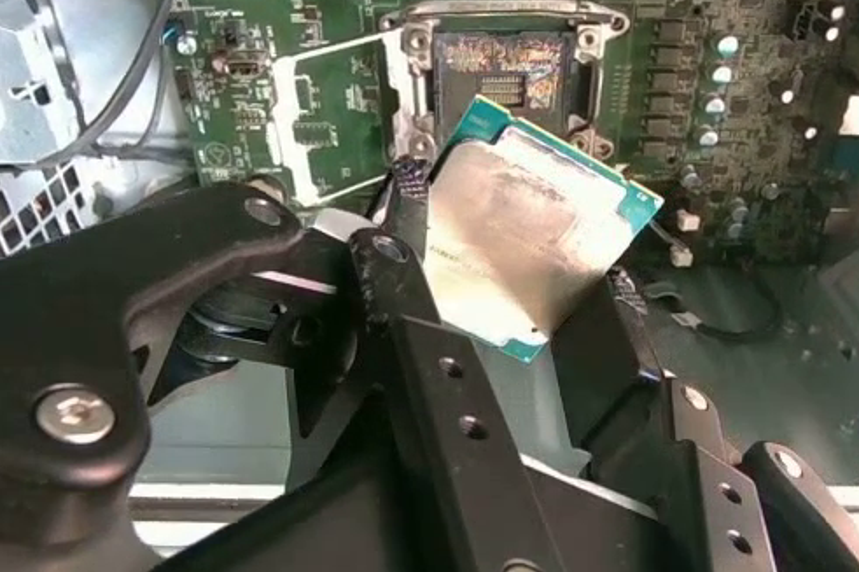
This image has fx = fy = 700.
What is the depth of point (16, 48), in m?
0.21
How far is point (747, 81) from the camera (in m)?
0.30
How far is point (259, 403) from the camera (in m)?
0.28
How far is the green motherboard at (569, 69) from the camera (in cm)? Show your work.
Real size: about 28.3 cm
Edge pixels: (175, 69), (837, 69)
Size in the image = 837 - 175 = 662 px
Depth = focal length * real size / size in the image = 700 * 28.3 / 662 = 29.9 cm
